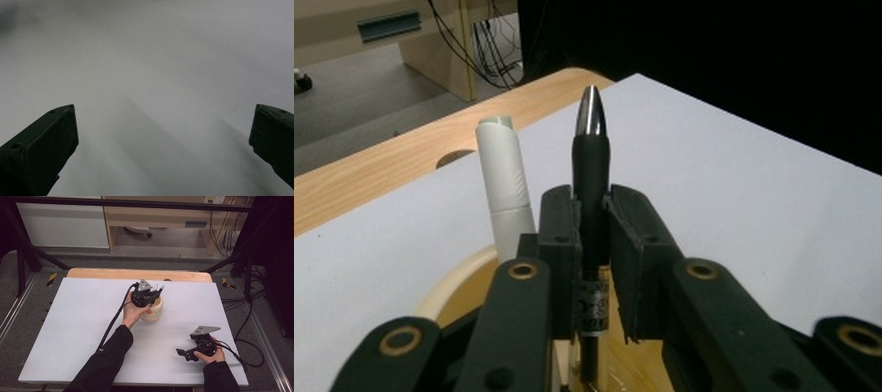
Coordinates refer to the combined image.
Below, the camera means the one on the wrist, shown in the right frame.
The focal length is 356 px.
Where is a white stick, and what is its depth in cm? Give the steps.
Pixel: (504, 185)
Edges: (485, 192), (527, 184)
Size in pixels = √((527 − 485)² + (192 − 184)²) = 43 px
Actual size ≈ 1.2 cm
Depth = focal length × actual size / size in pixels = 356 × 1.2 / 43 = 9.9 cm
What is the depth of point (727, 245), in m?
0.249
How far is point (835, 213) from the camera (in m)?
0.279
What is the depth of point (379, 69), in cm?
184.1
